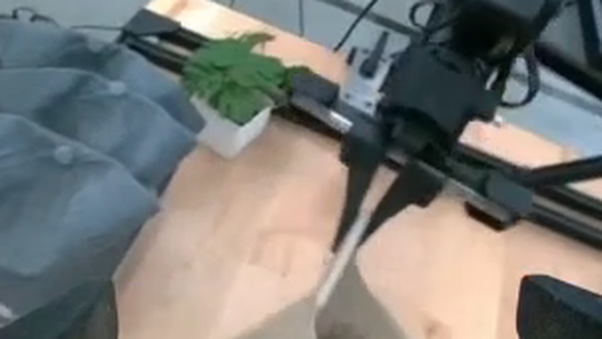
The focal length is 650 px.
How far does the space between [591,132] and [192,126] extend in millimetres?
2101

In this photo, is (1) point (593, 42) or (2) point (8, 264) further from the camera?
(1) point (593, 42)

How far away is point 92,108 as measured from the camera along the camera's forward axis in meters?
0.545

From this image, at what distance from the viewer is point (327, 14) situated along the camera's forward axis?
2612mm

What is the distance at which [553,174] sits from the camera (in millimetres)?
798

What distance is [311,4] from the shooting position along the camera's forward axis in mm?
2631

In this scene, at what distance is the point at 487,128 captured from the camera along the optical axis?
3.086 feet

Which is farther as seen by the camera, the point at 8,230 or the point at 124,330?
the point at 124,330

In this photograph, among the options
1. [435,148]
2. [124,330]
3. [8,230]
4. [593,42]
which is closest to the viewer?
[435,148]

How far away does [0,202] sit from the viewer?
49.0 centimetres

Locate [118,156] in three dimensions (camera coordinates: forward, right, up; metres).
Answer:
(0.525, -0.152, 0.011)

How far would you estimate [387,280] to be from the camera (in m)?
0.714

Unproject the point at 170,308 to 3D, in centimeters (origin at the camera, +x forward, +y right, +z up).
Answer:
(61.6, -12.8, -13.4)

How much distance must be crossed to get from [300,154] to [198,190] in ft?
0.488

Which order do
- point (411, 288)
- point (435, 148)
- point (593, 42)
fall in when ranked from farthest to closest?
1. point (593, 42)
2. point (411, 288)
3. point (435, 148)

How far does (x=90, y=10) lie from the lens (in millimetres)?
2230

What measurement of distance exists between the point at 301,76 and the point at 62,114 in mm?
355

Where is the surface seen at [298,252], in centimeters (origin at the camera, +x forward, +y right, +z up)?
(70.5, -0.5, -9.0)

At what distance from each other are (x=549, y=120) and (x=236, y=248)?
191.7 cm

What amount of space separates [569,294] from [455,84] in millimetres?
311

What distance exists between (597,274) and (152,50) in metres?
0.624

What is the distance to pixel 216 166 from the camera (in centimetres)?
75.6
